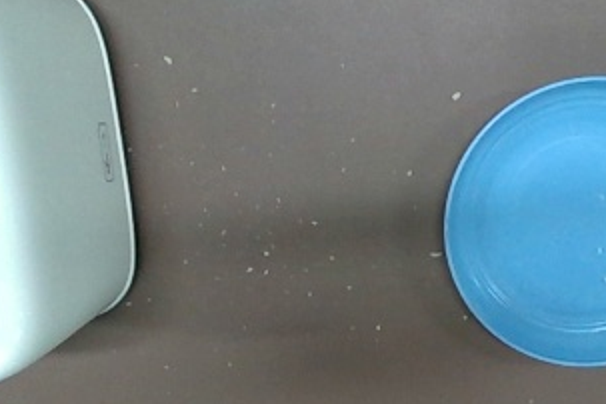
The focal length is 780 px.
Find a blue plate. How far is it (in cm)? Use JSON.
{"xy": [595, 197], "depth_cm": 53.4}
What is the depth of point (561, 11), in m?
0.514
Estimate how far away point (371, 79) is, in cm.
52.5
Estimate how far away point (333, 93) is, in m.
0.527
